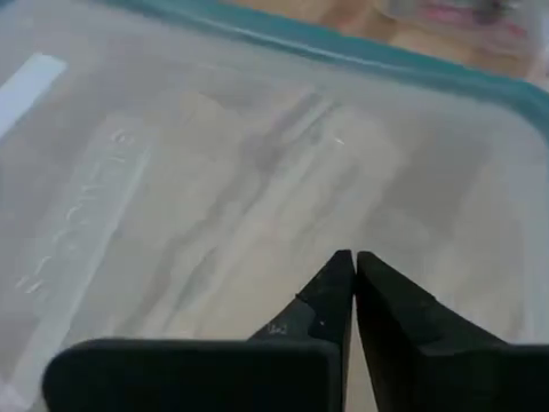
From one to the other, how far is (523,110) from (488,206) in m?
0.061

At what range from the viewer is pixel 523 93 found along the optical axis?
176mm

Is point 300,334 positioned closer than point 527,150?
Yes

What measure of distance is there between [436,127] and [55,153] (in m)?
0.171

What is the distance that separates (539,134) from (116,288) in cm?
20.4

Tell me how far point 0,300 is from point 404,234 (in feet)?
0.503

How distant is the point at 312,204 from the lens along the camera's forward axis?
0.500 feet

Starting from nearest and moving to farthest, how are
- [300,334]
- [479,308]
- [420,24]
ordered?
[300,334], [479,308], [420,24]

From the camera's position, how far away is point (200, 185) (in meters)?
0.156

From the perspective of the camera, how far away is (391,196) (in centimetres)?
15.9

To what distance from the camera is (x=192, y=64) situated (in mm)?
179

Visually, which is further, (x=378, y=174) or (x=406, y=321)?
(x=378, y=174)

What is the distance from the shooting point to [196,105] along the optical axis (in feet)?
0.560

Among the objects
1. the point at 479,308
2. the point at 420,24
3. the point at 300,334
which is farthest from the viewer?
the point at 420,24

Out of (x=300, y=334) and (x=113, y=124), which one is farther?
(x=113, y=124)

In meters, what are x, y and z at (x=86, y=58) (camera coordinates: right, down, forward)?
(-0.089, -0.070, 0.185)

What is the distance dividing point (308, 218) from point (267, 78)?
0.073 m

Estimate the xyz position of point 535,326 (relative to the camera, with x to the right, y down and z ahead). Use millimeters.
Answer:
(104, 48, 136)

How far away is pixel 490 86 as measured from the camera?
17.9cm

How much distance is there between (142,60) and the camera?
7.19 inches

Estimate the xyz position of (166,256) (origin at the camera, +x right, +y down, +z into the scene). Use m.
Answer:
(-0.040, 0.019, 0.145)

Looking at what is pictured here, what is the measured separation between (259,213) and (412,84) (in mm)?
105

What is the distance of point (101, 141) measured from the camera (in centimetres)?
16.5
